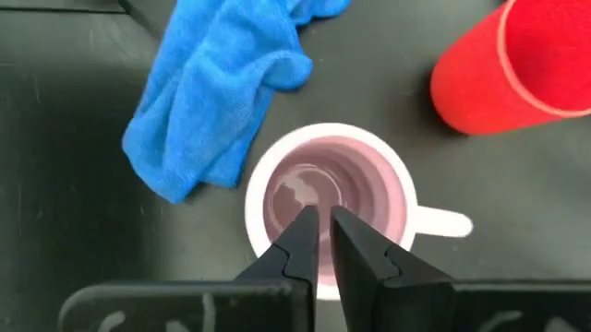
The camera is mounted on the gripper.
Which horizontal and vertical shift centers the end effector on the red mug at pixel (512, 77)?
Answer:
right by 11.6 cm, up by 4.7 cm
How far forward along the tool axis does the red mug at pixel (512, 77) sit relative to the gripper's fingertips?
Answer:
around 8.7 cm
